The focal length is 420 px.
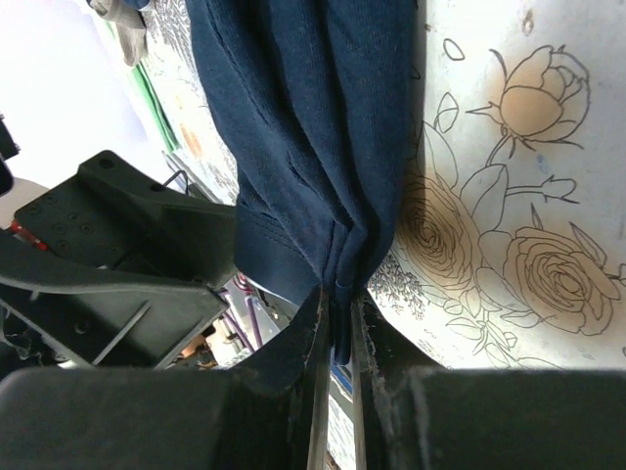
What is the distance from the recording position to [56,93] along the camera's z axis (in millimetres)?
612

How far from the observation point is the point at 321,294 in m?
0.130

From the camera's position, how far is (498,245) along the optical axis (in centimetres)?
10.0

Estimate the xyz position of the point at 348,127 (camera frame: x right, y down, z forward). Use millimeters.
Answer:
(10, -29, 115)

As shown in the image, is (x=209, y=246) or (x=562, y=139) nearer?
(x=562, y=139)

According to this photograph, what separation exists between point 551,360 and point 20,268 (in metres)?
0.200

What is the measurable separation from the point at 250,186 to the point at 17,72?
592mm

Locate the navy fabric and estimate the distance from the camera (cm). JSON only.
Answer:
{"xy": [317, 147], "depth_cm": 12.0}

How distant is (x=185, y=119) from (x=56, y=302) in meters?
0.237

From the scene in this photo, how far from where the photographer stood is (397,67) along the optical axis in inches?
3.85

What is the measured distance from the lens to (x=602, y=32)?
0.195 ft

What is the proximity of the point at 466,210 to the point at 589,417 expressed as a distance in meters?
0.080

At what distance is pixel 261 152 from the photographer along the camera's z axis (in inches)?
5.64

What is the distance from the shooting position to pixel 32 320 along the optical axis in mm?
190

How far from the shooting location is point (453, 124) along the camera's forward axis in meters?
0.095

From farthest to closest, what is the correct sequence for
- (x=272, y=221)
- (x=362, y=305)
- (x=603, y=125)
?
(x=272, y=221)
(x=362, y=305)
(x=603, y=125)

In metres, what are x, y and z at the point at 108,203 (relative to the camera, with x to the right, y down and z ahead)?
(-0.109, -0.017, 0.233)

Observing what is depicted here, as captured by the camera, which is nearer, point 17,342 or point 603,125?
point 603,125
